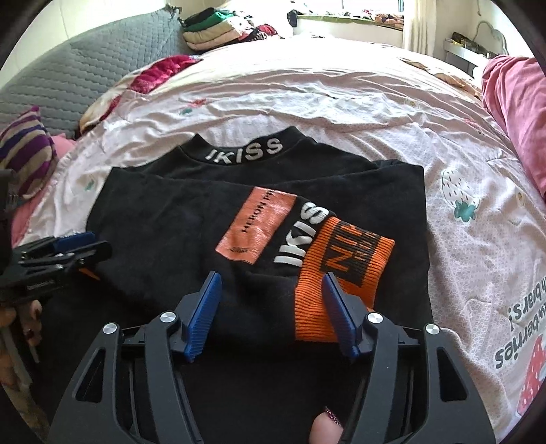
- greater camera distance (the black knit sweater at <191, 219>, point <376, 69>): Point <376, 69>.
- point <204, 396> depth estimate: 3.7 inches.
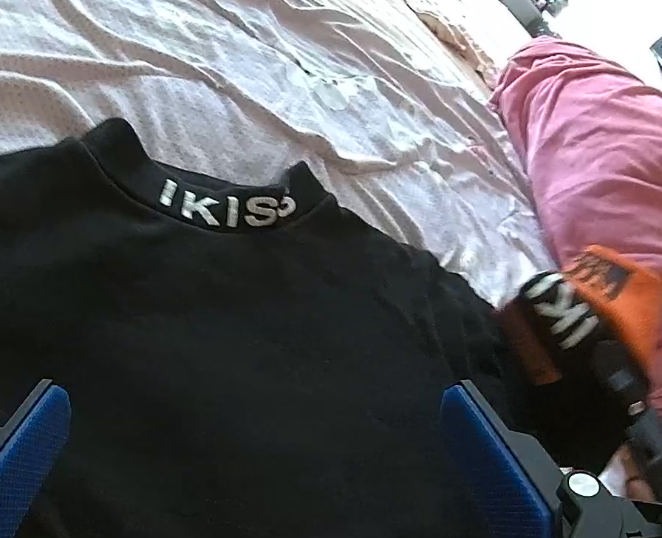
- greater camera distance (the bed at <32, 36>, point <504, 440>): The bed at <32, 36>.
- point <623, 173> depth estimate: 21.3 inches.
